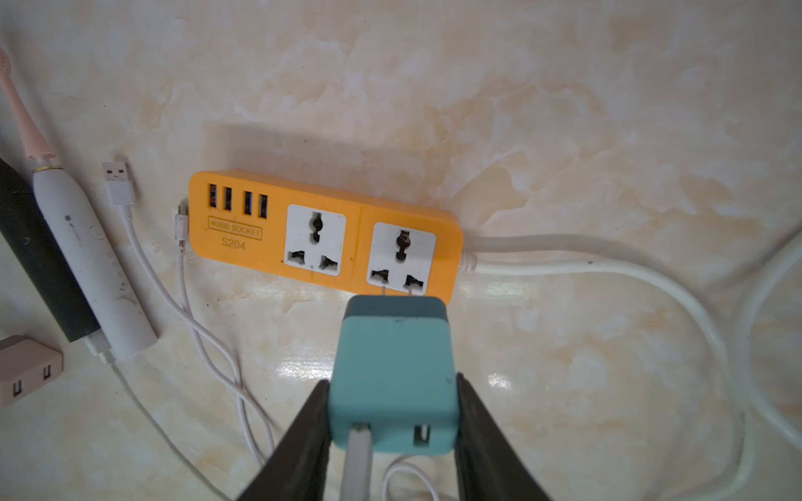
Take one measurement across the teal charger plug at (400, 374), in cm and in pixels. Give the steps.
Real size ≈ 3.8 cm
Edge pixels: (332, 374), (456, 375)
Size in pixels = √((456 - 332)² + (375 - 374)²) = 124 px
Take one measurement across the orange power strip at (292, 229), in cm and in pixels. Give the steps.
Real size ≈ 15.4 cm
Edge pixels: (190, 209), (459, 264)
Size in pixels = √((459 - 190)² + (264 - 209)²) = 275 px
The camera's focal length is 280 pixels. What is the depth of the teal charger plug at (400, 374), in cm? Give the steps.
Distance from the camera = focal length · real size / size in pixels = 280 · 3.8 / 124 = 8.6 cm
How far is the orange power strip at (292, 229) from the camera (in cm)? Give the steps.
Distance from the camera = focal length · real size / size in pixels = 280 · 15.4 / 275 = 15.7 cm
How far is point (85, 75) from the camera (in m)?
0.187
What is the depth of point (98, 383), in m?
0.241
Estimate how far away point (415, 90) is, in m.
0.162
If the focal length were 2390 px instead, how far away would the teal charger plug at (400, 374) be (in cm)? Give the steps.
Distance from the camera = focal length · real size / size in pixels = 2390 · 3.8 / 124 = 73.2 cm
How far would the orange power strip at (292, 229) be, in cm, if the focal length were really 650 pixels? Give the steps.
Distance from the camera = focal length · real size / size in pixels = 650 · 15.4 / 275 = 36.4 cm
